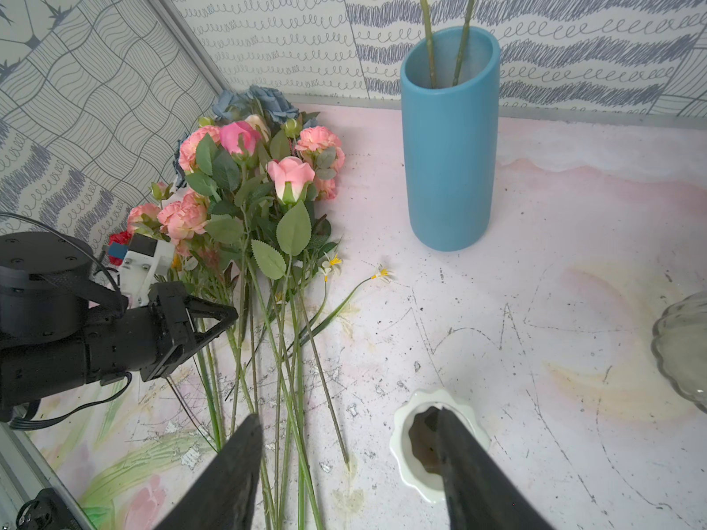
Q1. How far does the camera sit from the pink flowers located at (x=290, y=177)? Roughly is fine.
A1. approximately 15 in

Q2. Depth to the small white vase located at (x=403, y=440), please. Roughly is fine.
A2. approximately 7 in

Q3. Estimate how far the small white vase located at (x=403, y=440) lies from the pink flowers located at (x=290, y=177) in the physical scene. Roughly is fine.
A3. approximately 12 in

Q4. Pixel (x=395, y=407) closer than the blue vase located at (x=447, y=138)? (yes/no)
A4. no

Q5. what's the real distance the blue vase located at (x=447, y=138) to pixel (x=193, y=110)
Roughly is fine.
A5. approximately 27 in

Q6. Please tell me the depth of pixel (x=193, y=110) as seen from the camera. Roughly is fine.
A6. approximately 27 in

Q7. Can you tell me whether pixel (x=105, y=357) or pixel (x=575, y=37) is closer to the camera?
A7. pixel (x=105, y=357)

